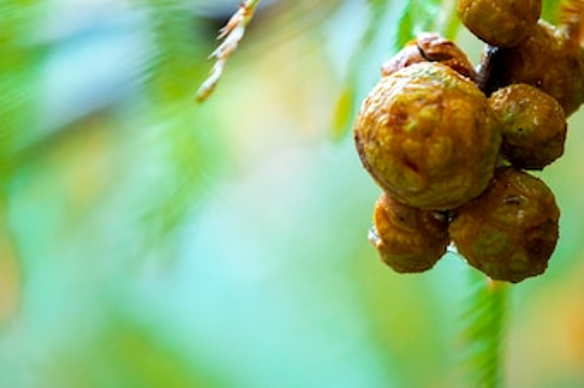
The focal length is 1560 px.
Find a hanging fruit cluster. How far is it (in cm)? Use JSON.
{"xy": [474, 136], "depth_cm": 26.7}
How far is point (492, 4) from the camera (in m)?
0.28
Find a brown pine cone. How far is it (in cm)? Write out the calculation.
Location: (428, 136)
Opposite edges: (380, 81), (476, 194)
Size in the image = √((476 - 380)² + (194 - 81)²) = 148 px
Real size ≈ 2.6 cm
Distance from the camera = focal length × real size / size in the image = 1560 × 2.6 / 148 = 27.4 cm
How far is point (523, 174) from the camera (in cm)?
27.9
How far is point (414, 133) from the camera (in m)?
0.27
